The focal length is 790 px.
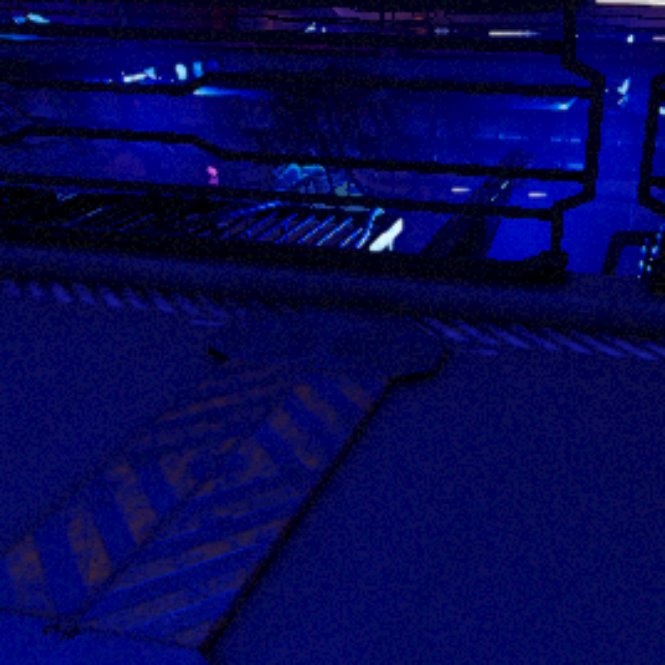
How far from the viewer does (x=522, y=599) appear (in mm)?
2126

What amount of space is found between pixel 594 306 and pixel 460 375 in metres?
0.87

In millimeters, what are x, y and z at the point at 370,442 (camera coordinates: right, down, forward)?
(154, 428, 3030)

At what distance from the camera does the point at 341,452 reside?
2.94 metres

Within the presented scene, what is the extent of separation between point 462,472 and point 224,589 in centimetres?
96

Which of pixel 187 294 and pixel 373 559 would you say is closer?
pixel 373 559

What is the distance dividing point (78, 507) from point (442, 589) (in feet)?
4.15

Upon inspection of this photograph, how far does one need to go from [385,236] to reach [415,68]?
10.2 metres

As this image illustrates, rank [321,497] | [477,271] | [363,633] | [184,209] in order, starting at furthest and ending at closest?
1. [184,209]
2. [477,271]
3. [321,497]
4. [363,633]

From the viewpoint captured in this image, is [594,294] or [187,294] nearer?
[594,294]

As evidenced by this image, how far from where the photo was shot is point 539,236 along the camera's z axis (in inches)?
1147

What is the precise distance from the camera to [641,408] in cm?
311

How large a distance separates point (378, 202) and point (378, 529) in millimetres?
2199

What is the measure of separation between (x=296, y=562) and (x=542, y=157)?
1473cm

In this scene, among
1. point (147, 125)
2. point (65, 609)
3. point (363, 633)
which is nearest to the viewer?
point (363, 633)

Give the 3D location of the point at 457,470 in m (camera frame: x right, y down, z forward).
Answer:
(0.45, 0.50, 2.80)

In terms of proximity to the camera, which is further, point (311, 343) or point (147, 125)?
point (147, 125)

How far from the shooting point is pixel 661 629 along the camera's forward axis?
195 cm

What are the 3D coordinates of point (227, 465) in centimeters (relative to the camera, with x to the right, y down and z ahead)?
(-36, 49, 291)

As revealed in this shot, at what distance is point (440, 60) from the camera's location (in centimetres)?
1547

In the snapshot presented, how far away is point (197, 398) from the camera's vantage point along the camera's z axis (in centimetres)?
343

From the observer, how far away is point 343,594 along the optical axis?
224 cm

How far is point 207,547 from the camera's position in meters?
2.47
